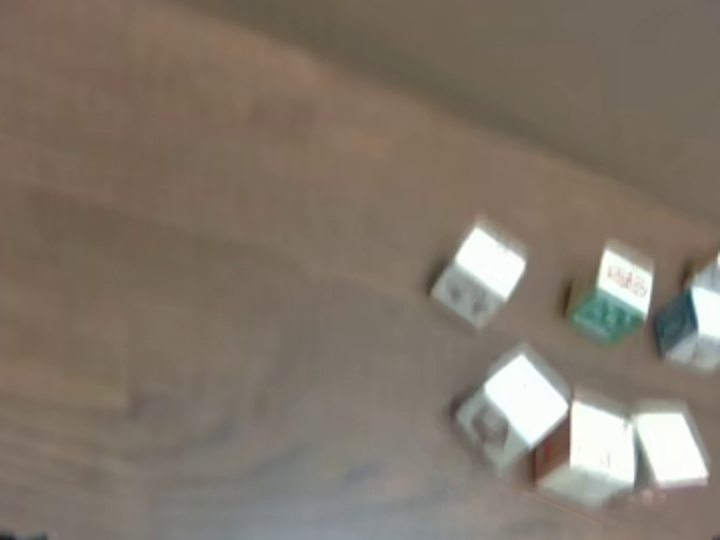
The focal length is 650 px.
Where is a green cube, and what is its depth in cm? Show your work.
Location: (611, 299)
Edge pixels: (592, 338), (635, 252)
Apparent size = sqrt((635 - 592)^2 + (338 - 252)^2) = 96 px
True size ≈ 5.0 cm
Depth = focal length * true size / apparent size = 650 * 5.0 / 96 = 33.9 cm
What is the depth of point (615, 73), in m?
0.384
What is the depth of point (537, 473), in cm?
28.2
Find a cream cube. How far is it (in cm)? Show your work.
Location: (477, 283)
Edge pixels: (456, 313), (507, 236)
Apparent size = sqrt((507 - 456)^2 + (313 - 236)^2) = 92 px
True size ≈ 4.4 cm
Depth = focal length * true size / apparent size = 650 * 4.4 / 92 = 31.1 cm
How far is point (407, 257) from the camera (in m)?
0.330
